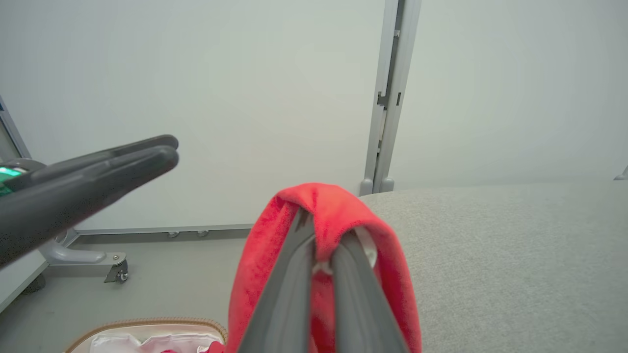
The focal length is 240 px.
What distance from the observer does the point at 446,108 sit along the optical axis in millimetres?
654

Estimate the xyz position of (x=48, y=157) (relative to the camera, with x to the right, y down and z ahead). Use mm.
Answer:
(-724, -51, 618)

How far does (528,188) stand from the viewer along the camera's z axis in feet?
1.518

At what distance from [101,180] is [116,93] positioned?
621 millimetres

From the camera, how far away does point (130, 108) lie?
1.922 feet

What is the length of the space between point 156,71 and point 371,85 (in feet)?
1.715

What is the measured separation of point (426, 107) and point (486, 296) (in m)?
0.519

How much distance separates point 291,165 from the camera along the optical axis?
2.309 ft

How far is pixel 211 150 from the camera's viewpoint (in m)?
0.658

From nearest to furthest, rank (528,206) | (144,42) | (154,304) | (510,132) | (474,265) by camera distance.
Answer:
(474,265), (528,206), (144,42), (154,304), (510,132)

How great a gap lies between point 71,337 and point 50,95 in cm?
58.4

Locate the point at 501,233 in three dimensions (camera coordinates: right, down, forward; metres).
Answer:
(0.271, 0.083, 0.341)

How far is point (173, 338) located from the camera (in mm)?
439

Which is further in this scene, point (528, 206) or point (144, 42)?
point (144, 42)

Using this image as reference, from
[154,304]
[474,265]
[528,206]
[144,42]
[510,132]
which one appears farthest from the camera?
[510,132]

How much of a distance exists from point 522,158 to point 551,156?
0.341 ft

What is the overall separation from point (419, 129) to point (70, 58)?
885 millimetres

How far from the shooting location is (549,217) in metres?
0.371

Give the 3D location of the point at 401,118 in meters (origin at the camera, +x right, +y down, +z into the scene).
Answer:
(0.242, -0.160, 0.663)

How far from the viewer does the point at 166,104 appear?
0.591 m

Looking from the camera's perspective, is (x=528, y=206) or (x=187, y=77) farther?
(x=187, y=77)

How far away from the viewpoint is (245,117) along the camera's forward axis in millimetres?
626

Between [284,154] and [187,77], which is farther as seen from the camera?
[284,154]
